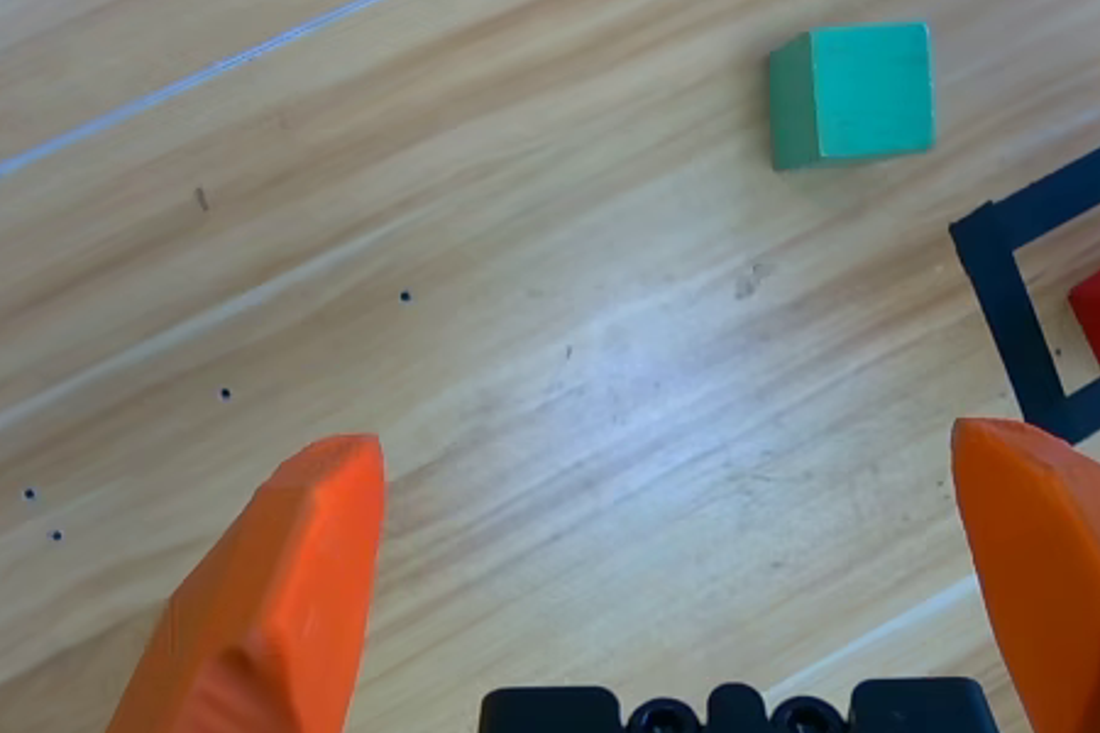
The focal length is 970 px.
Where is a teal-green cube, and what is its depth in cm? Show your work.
Pixel: (854, 84)
Endpoints: (771, 101), (932, 89)
Span in pixels = √((932 − 771)² + (101 − 89)²) = 161 px
Physical span ≈ 5.2 cm
Depth = focal length × physical span ÷ span in pixels = 970 × 5.2 ÷ 161 = 31.3 cm
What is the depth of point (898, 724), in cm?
7.7
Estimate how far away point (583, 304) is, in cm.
33.5
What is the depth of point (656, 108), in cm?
32.9
